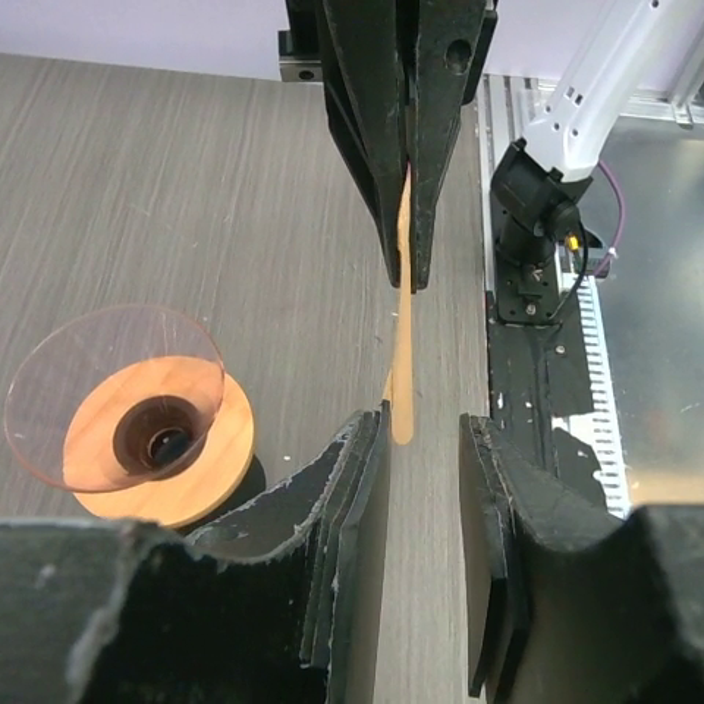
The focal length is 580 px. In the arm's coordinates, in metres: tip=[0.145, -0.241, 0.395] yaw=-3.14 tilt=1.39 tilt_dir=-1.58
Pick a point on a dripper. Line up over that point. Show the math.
Dripper: pixel (131, 442)
Going straight down, the gripper lands at: (392, 599)
Offset right in the image ≈ -0.179 m
Offset up in the image ≈ 0.080 m
Image right, in the arm's axes = (cos(yaw), sin(yaw)) = (cos(-3.14), sin(-3.14)) = (-1.000, -0.002)
Image up, in the arm's axes = (-sin(yaw), cos(yaw)) = (0.002, -1.000)
Move = offset right × image right + offset up × image up = -0.179 × (-1.000, -0.002) + 0.080 × (0.002, -1.000) = (0.179, -0.080) m
New position = tip + move = (0.145, -0.241) + (0.179, -0.080) = (0.324, -0.321) m
Length of the move = √(0.179² + (-0.080)²) = 0.196 m
Already lined up (within 0.02 m)? 0.196 ≥ 0.02, so no
